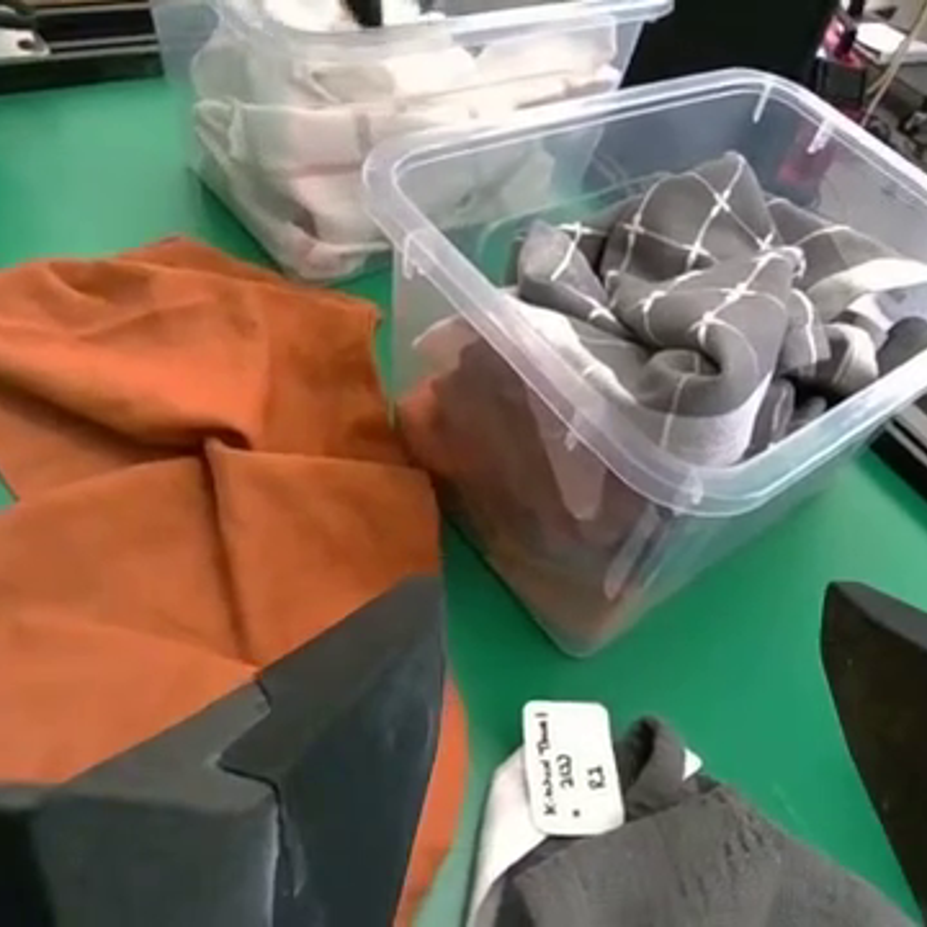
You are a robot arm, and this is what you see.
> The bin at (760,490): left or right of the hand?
Right, judging by the image.
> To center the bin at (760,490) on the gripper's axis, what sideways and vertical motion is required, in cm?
Shift 4.6 centimetres right and 3.3 centimetres down.
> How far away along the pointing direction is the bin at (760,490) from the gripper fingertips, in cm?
I'd say 12.2 centimetres.
